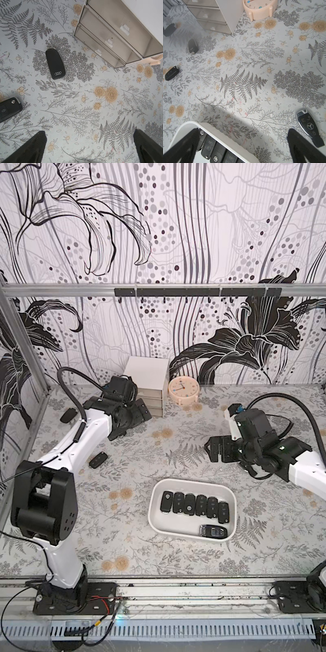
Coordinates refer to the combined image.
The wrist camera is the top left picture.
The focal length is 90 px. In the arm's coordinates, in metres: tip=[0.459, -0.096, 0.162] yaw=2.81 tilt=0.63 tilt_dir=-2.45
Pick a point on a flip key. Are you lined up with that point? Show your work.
Flip key: at (0, 112)
Spot straight below the gripper: (67, 106)
Offset right in the picture ≈ -0.129 m
Offset up in the picture ≈ 0.001 m
Picture right, in the arm's axes = (cos(yaw), sin(yaw)) = (cos(2.81), sin(2.81)) = (-0.946, 0.326)
Picture up, in the arm's axes = (-sin(yaw), cos(yaw)) = (-0.326, -0.946)
Move = offset right * picture right + offset up * picture up = -0.129 * (-0.946, 0.326) + 0.001 * (-0.326, -0.946) = (0.122, -0.043) m
Goal = tip + move = (0.459, -0.096) + (0.122, -0.043) = (0.581, -0.139) m
Distance to move = sqrt(0.122^2 + (-0.043)^2) = 0.129 m
Lined up (within 0.02 m)? 0.129 >= 0.02, so no
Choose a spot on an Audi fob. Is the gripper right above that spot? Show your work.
Audi fob: at (55, 64)
Spot straight below the gripper: (67, 106)
Offset right in the picture ≈ -0.030 m
Offset up in the picture ≈ 0.096 m
Picture right, in the arm's axes = (cos(yaw), sin(yaw)) = (cos(2.81), sin(2.81)) = (-0.946, 0.326)
Picture up, in the arm's axes = (-sin(yaw), cos(yaw)) = (-0.326, -0.946)
Move = offset right * picture right + offset up * picture up = -0.030 * (-0.946, 0.326) + 0.096 * (-0.326, -0.946) = (-0.003, -0.101) m
Goal = tip + move = (0.459, -0.096) + (-0.003, -0.101) = (0.456, -0.197) m
Distance to move = sqrt((-0.003)^2 + (-0.101)^2) = 0.101 m
Lined up (within 0.02 m)? 0.101 >= 0.02, so no
